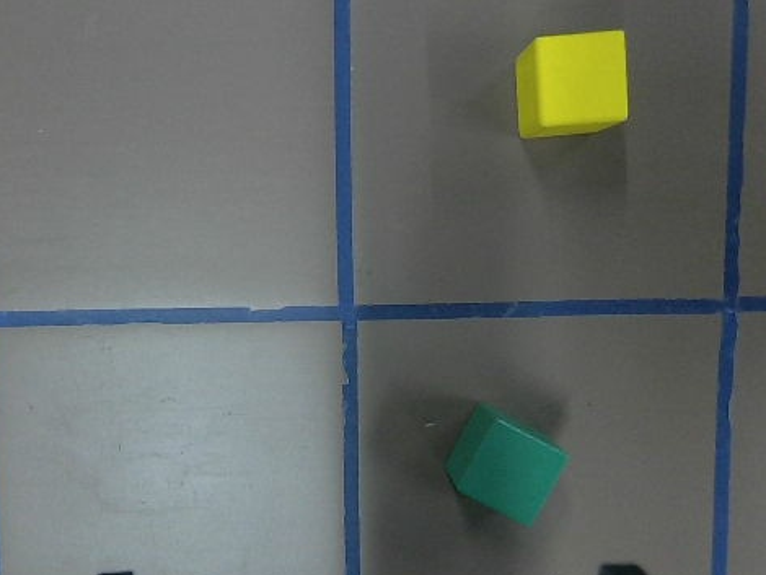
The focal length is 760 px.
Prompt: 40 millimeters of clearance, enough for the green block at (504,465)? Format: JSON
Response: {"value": false}

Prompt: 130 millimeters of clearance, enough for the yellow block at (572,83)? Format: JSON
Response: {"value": true}

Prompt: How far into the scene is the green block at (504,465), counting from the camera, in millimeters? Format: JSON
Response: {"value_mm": 434}

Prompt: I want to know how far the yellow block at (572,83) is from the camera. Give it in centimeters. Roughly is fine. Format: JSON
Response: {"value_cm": 42}

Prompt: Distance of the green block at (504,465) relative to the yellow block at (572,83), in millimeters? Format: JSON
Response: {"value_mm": 217}

